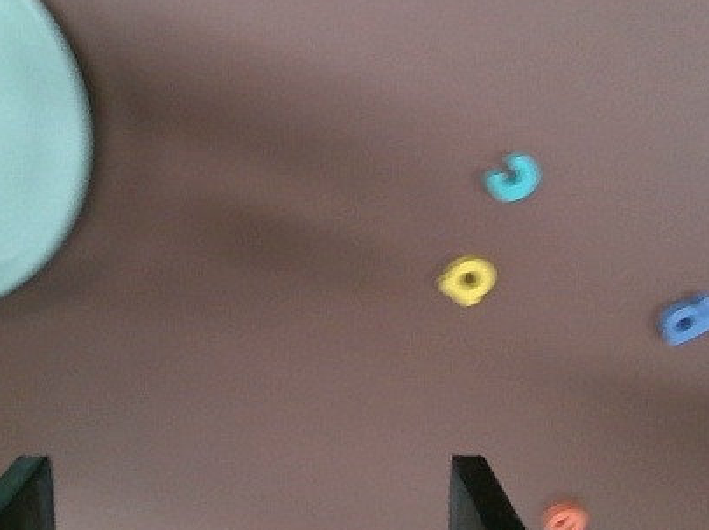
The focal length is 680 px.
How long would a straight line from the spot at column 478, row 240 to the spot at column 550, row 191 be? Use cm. approx. 4.6 cm
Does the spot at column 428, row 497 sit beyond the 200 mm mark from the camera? yes
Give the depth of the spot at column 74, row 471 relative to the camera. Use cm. approx. 39.8 cm
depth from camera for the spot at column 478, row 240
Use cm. approx. 37.9 cm
